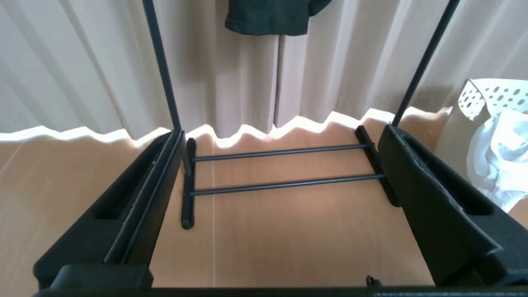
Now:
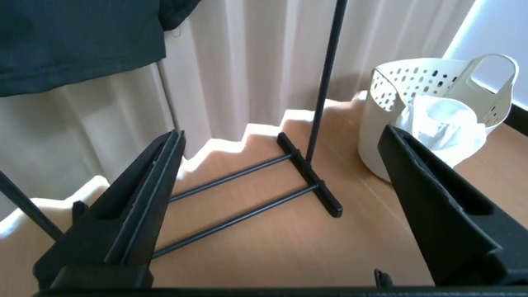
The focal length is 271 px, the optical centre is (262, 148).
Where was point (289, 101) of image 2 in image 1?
[376, 100]
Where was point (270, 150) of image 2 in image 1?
[346, 137]
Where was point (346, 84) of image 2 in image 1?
[435, 95]
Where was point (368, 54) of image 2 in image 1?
[466, 69]
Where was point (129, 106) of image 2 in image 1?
[247, 72]
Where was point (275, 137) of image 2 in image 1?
[354, 128]
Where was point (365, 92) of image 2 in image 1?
[453, 107]
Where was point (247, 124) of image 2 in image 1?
[331, 112]
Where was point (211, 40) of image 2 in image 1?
[324, 32]
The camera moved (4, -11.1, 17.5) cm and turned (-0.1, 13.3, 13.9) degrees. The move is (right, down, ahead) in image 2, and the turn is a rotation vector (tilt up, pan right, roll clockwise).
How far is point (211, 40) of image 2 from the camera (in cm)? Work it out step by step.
Match in image 1: (324, 32)
Lens distortion: small
Without the rotation = (324, 32) rotated by (0.1, -13.3, -13.9) degrees = (232, 29)
Parallax in x = 232 − 211 = 21 px
Pixels from centre = 232 − 262 = -30 px
Depth = (focal length × move right − pixels from centre × move ahead) ÷ parallax = (271 × 4 − (-30) × 17.5) ÷ 21 = (1084 − (-525)) ÷ 21 = 1609 ÷ 21 = 76.6 cm
